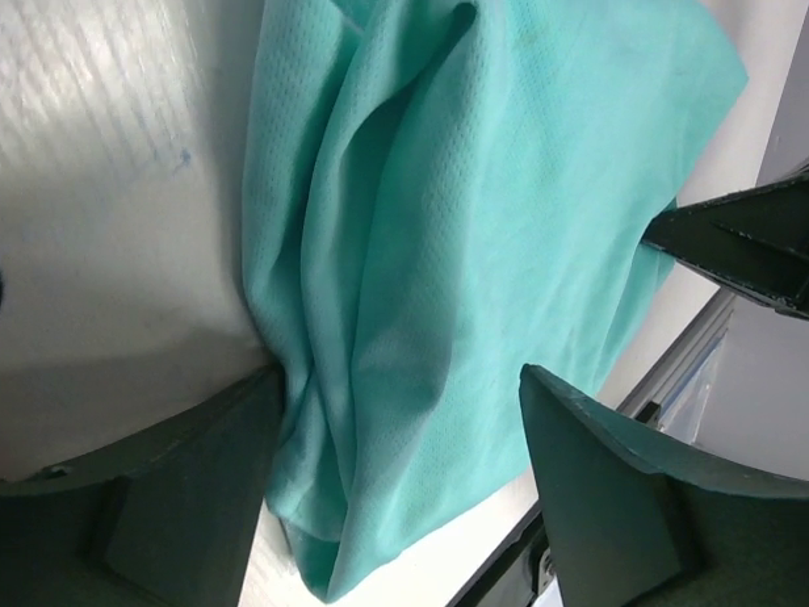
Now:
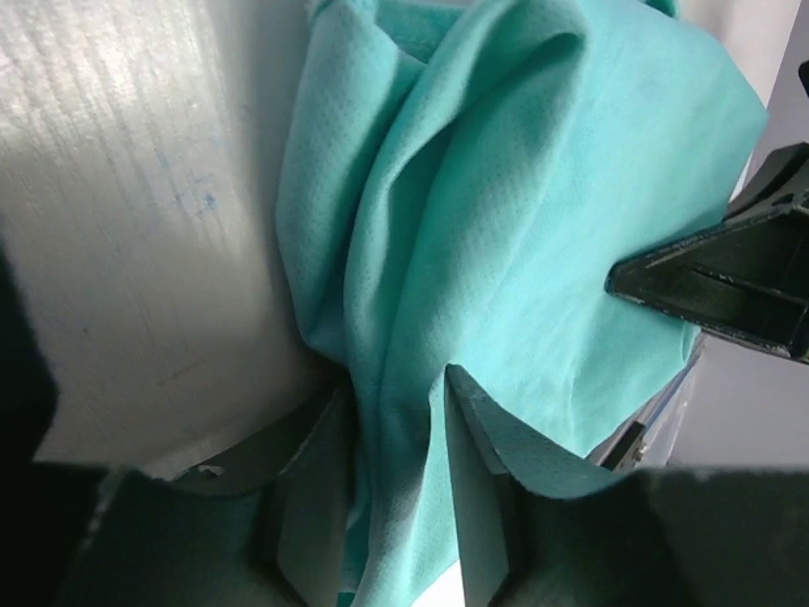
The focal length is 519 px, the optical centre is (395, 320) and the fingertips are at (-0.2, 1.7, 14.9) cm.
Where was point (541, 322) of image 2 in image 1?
[532, 292]
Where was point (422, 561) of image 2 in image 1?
[412, 511]
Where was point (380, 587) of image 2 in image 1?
[366, 535]
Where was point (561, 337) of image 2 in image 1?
[554, 307]
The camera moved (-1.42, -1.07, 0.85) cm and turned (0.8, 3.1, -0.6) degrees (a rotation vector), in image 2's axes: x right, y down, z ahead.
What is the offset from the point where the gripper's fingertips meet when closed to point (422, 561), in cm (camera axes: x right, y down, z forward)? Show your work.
Match in image 1: (412, 511)
Lens distortion: small
Corrected for the turn = (412, 511) rotated by (-0.8, -3.1, 0.6) degrees = (382, 519)
Shift in y = 519 − 561 = -42 px
Pixels from centre = 519 − 320 = 199 px
Depth = (focal length × move down − pixels from centre × move ahead) / shift = (519 × (-1.07) − 199 × 0.85) / (-42) = (-555.33 − 169.15) / (-42) = -724.48 / (-42) = 17.2 cm
Right of the camera = (x − centre x) × depth / focal length = (422 − 395) × 17.2 / 519 = 0.9 cm
Down from the camera = (y − centre y) × depth / focal length = (561 − 320) × 17.2 / 519 = 8.0 cm
From the fingertips = (right, down, depth) − fingertips = (0.9, 8.0, 17.2) − (-0.2, 1.7, 14.9) = (1.1, 6.3, 2.3) cm
Would closing now pinch that exact spot? no
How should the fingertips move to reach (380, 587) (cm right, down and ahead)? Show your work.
Match in image 1: (366, 535)
Lens distortion: small
Corrected for the turn = (366, 535) rotated by (-0.8, -3.1, 0.6) degrees = (335, 544)
Shift in x = 335 − 380 = -45 px
Pixels from centre = 335 − 395 = -60 px
Depth = (focal length × move right − pixels from centre × move ahead) / shift = (519 × (-1.42) − (-60) × 0.85) / (-45) = (-736.98 − (-51)) / (-45) = -685.98 / (-45) = 15.2 cm
Right of the camera = (x − centre x) × depth / focal length = (380 − 395) × 15.2 / 519 = -0.4 cm
Down from the camera = (y − centre y) × depth / focal length = (587 − 320) × 15.2 / 519 = 7.8 cm
From the fingertips = (right, down, depth) − fingertips = (-0.4, 7.8, 15.2) − (-0.2, 1.7, 14.9) = (-0.2, 6.1, 0.3) cm
Would closing now pinch that exact spot? no
